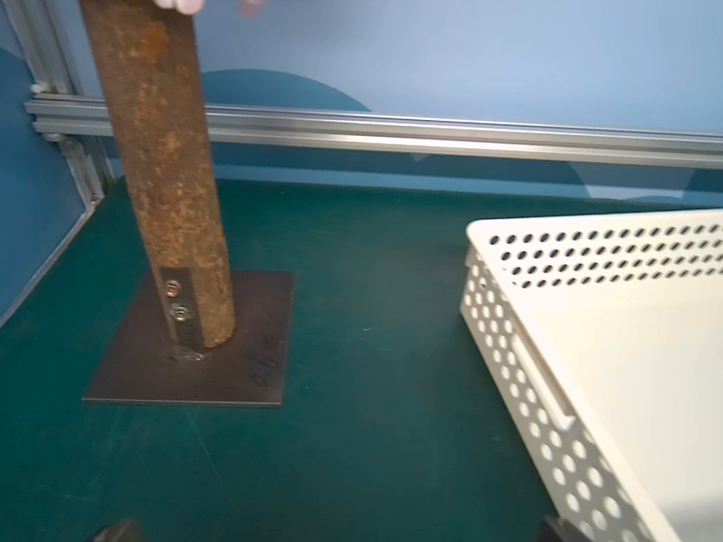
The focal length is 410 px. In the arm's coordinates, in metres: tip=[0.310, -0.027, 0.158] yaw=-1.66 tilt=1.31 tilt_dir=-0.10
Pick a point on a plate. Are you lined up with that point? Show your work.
Plate: pixel (199, 356)
Where the gripper would land if lowered vertically: below the image
Gap right in the image: about -0.101 m
Gap up in the image: about 0.163 m
Image right, in the arm's axes = (cos(yaw), sin(yaw)) = (cos(-1.66), sin(-1.66)) = (-0.089, -0.996)
Image up, in the arm's axes = (-sin(yaw), cos(yaw)) = (0.996, -0.089)
Move = gap right * image right + gap up * image up = -0.101 * (-0.089, -0.996) + 0.163 * (0.996, -0.089) = (0.171, 0.086) m
Goal = tip + move = (0.310, -0.027) + (0.171, 0.086) = (0.481, 0.059) m
Length of the move = sqrt(0.171^2 + 0.086^2) = 0.191 m
Lined up (within 0.02 m)? 0.191 >= 0.02, so no
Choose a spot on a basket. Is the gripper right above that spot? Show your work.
Basket: pixel (713, 392)
Where the gripper would land if lowered vertically: below the image
Gap right in the image: about 0.288 m
Gap up in the image: about 0.146 m
Image right, in the arm's axes = (cos(yaw), sin(yaw)) = (cos(-1.66), sin(-1.66)) = (-0.089, -0.996)
Image up, in the arm's axes = (-sin(yaw), cos(yaw)) = (0.996, -0.089)
Move = gap right * image right + gap up * image up = 0.288 * (-0.089, -0.996) + 0.146 * (0.996, -0.089) = (0.120, -0.300) m
Goal = tip + move = (0.310, -0.027) + (0.120, -0.300) = (0.430, -0.327) m
Length of the move = sqrt(0.120^2 + (-0.300)^2) = 0.323 m
Lined up (within 0.02 m)? 0.323 >= 0.02, so no
